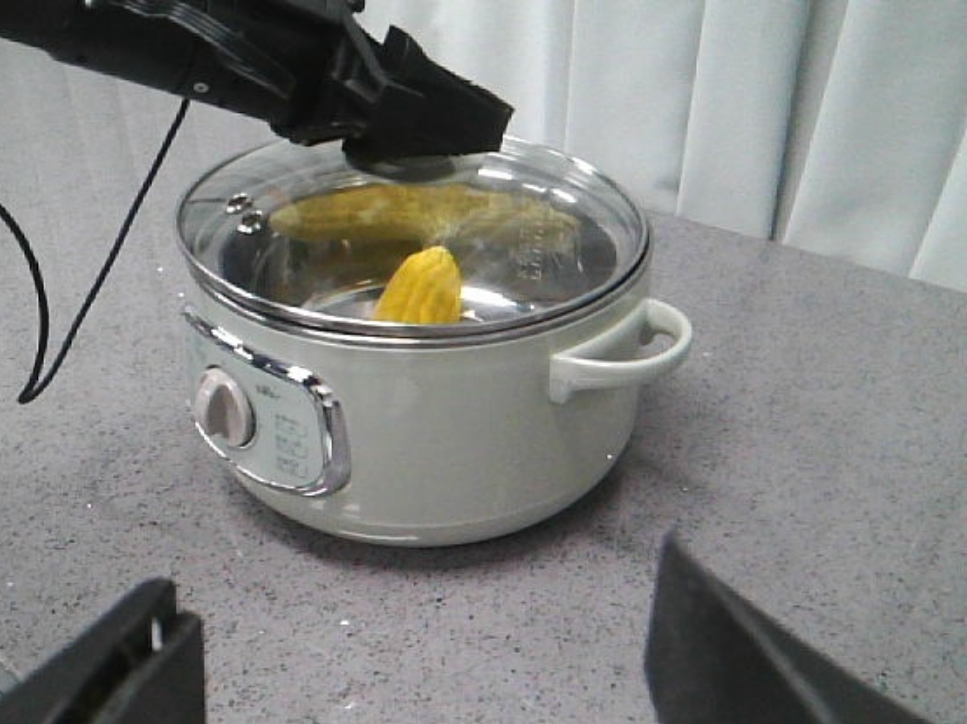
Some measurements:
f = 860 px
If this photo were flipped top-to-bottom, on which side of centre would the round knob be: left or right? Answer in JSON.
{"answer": "left"}

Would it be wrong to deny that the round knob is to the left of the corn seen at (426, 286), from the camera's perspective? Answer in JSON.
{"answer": "yes"}

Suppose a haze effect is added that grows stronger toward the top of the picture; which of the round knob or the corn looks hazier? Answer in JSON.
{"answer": "the corn"}

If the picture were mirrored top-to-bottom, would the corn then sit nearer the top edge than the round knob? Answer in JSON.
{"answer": "no"}

